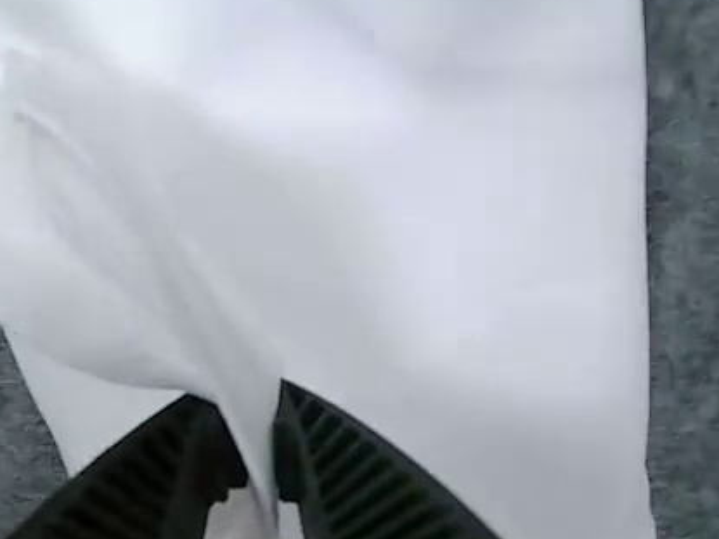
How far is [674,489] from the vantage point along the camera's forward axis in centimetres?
19.0

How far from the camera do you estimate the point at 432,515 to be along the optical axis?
0.097 m

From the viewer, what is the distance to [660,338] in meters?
0.171

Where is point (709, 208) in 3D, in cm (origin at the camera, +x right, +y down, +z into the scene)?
(6.7, -1.2, 15.8)

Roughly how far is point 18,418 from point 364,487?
0.102m

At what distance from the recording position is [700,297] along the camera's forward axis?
167 mm

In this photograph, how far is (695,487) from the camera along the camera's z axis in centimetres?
19.0

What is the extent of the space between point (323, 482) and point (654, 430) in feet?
0.348

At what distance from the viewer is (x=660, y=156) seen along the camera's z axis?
0.503ft

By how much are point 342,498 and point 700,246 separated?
99mm

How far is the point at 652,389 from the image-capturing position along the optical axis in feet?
0.581

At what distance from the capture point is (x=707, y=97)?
0.148 meters

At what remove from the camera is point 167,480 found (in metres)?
0.102

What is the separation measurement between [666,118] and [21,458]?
153 millimetres

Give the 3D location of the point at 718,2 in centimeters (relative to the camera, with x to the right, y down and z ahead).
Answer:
(6.1, -4.5, 14.1)

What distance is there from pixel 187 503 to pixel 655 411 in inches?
4.68

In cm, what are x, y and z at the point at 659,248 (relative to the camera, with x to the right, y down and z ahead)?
(6.0, -0.4, 16.2)
